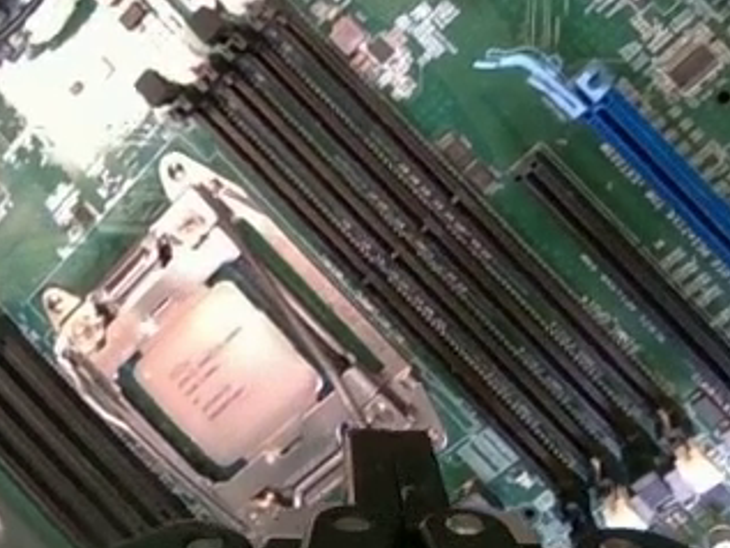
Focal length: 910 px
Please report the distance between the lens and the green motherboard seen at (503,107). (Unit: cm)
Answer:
20.8
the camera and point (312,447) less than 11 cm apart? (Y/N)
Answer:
N
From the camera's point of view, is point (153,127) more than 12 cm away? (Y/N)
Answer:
Y
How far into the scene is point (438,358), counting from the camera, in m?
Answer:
0.226
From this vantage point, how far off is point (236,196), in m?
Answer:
0.229
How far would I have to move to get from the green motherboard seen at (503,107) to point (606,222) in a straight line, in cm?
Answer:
3.5
